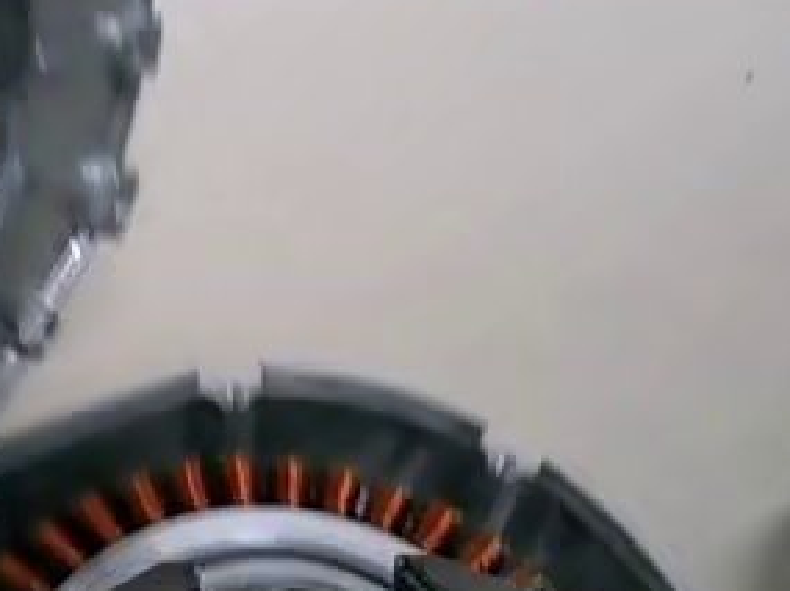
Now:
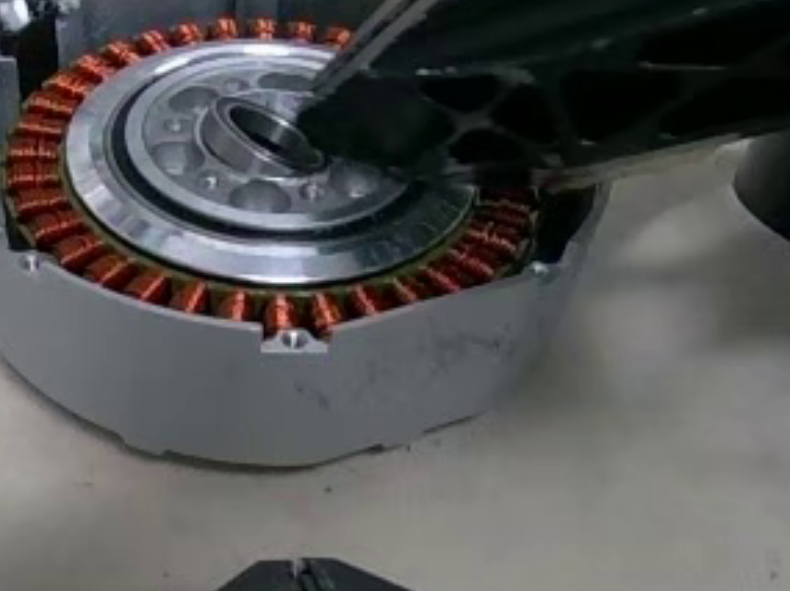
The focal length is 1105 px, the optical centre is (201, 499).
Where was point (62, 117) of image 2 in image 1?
out of view
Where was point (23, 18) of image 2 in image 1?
out of view
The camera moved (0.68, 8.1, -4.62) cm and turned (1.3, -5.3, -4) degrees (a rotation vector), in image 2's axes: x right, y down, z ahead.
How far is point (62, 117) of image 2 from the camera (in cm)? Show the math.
Same point in image 1: out of view, so can't triangulate
Depth by eye: about 16.4 cm
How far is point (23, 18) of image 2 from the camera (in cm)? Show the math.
Same point in image 1: out of view, so can't triangulate
Depth by eye: about 17.1 cm
